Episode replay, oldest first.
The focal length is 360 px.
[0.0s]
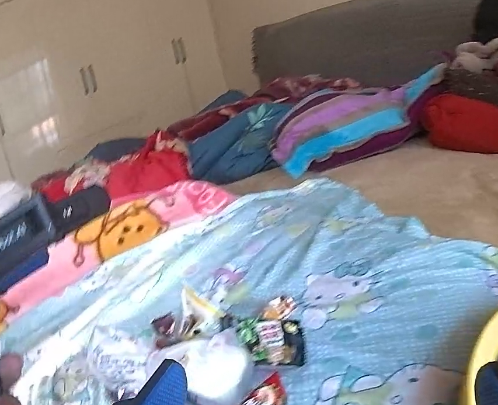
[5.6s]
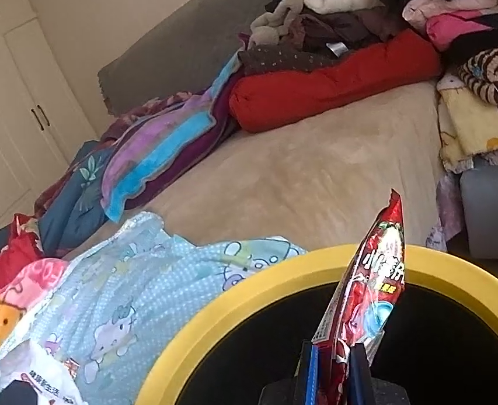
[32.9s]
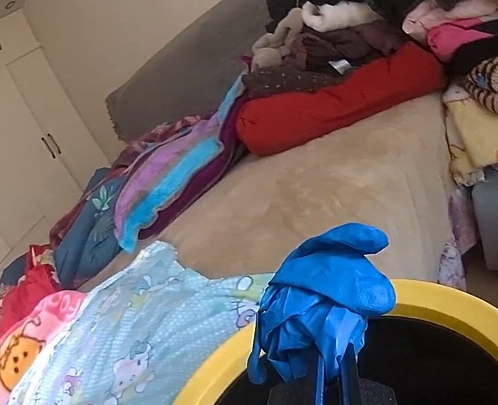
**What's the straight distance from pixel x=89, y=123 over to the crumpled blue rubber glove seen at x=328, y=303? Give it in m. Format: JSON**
{"estimate_m": 3.36}

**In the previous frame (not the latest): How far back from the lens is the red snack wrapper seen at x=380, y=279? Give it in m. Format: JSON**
{"estimate_m": 0.12}

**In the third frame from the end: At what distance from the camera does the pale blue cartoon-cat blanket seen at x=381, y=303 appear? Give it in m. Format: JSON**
{"estimate_m": 0.35}

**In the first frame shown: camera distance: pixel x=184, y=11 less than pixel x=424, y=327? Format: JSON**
{"estimate": false}

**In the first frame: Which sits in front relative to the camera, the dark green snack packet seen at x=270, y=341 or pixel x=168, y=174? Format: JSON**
{"estimate": "dark green snack packet seen at x=270, y=341"}

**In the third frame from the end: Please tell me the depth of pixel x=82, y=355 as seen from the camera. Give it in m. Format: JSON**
{"estimate_m": 0.42}

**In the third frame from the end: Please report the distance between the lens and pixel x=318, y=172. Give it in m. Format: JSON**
{"estimate_m": 0.86}

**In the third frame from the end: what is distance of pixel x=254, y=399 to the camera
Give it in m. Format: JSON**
{"estimate_m": 0.23}

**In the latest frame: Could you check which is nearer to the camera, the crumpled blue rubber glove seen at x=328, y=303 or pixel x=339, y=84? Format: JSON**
{"estimate": "crumpled blue rubber glove seen at x=328, y=303"}

